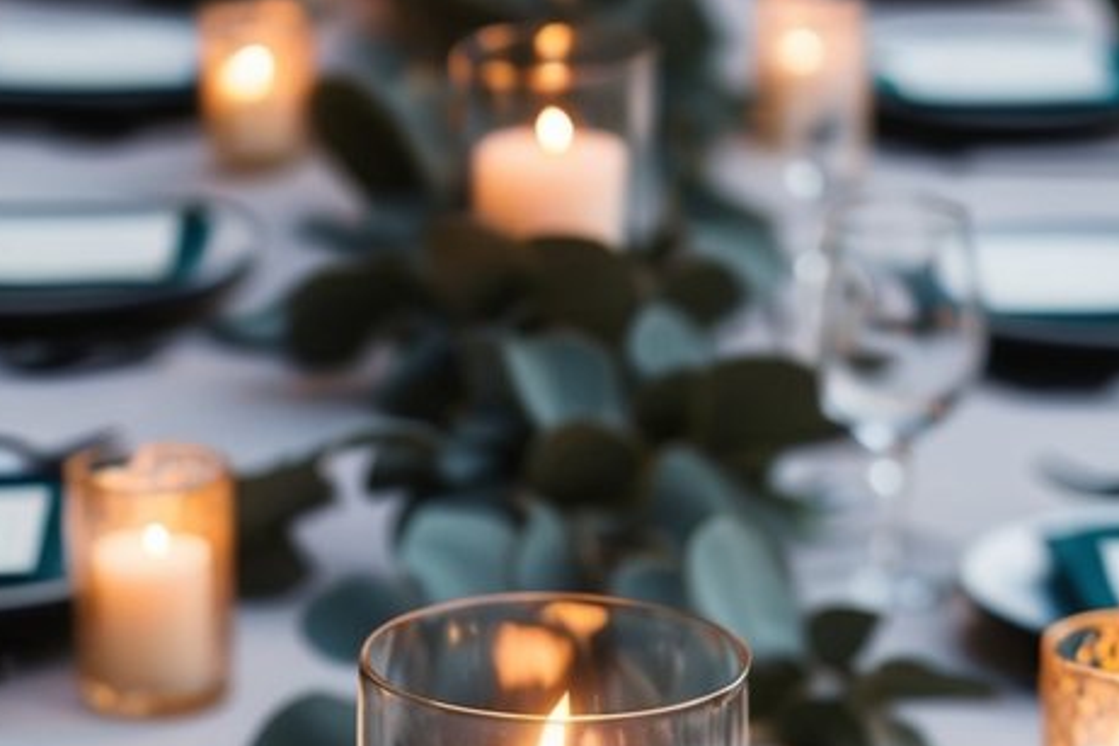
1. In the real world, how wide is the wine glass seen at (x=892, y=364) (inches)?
2.9 inches
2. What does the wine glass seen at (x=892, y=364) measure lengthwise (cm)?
18.3 centimetres
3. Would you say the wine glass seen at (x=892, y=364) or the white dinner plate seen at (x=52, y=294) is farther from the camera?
the white dinner plate
